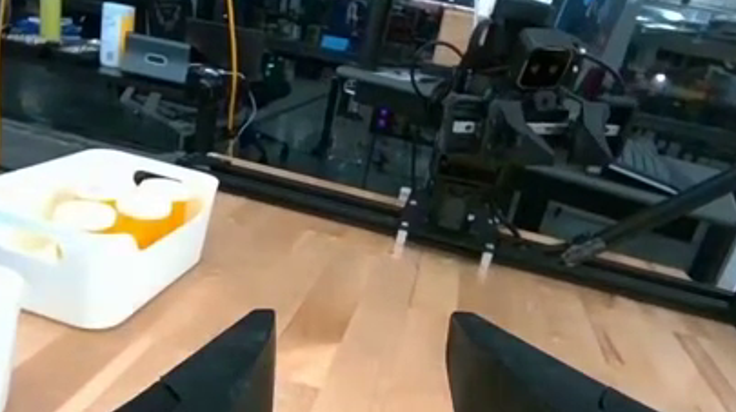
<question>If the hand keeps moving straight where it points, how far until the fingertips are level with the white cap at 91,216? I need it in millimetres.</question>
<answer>347 mm</answer>
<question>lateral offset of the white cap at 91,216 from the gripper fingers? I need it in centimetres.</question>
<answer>Left by 19 cm</answer>
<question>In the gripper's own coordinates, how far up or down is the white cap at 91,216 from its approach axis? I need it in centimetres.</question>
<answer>Down by 9 cm</answer>
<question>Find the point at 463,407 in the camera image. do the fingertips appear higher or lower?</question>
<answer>Higher</answer>
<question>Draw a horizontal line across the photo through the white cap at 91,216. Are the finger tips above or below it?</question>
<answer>Below</answer>
